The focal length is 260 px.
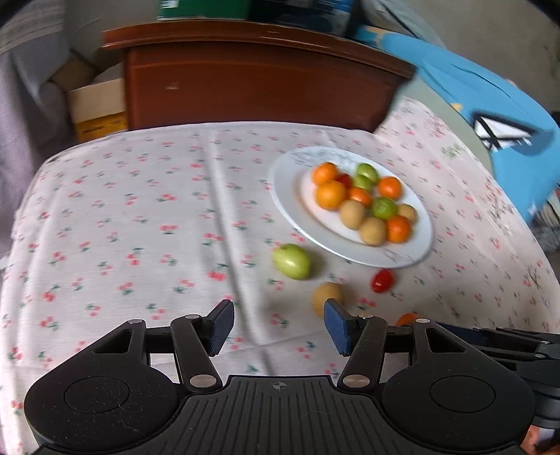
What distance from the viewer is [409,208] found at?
27.7cm

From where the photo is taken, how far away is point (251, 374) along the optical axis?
0.16m

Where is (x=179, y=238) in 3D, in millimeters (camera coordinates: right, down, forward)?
(-91, -3, 223)

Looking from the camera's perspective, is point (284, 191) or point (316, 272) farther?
point (284, 191)

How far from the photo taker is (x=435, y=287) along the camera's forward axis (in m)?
0.24

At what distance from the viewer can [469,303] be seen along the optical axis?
0.23m

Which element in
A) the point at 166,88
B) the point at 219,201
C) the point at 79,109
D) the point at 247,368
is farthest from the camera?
the point at 79,109

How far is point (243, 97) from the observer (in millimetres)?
342

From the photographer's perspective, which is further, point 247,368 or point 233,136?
point 233,136

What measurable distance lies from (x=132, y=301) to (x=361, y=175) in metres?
0.28

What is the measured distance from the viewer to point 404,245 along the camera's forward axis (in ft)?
0.85

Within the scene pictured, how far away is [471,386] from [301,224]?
0.21 meters

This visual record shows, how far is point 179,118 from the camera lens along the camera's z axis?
33.4cm

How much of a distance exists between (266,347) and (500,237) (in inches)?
13.60

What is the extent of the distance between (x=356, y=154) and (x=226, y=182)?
20.0cm

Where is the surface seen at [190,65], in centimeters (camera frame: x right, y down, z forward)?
(-12.0, -23.6, 27.6)

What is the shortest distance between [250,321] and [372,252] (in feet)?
0.44

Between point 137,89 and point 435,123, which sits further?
point 435,123

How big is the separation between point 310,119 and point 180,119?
8.41 inches

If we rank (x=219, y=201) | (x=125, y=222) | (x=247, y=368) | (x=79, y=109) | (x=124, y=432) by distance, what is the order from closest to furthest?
(x=124, y=432) → (x=247, y=368) → (x=125, y=222) → (x=219, y=201) → (x=79, y=109)

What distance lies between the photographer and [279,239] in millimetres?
245

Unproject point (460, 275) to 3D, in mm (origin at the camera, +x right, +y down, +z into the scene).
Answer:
(215, 41, 258)

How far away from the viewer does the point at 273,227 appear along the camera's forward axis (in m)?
0.25
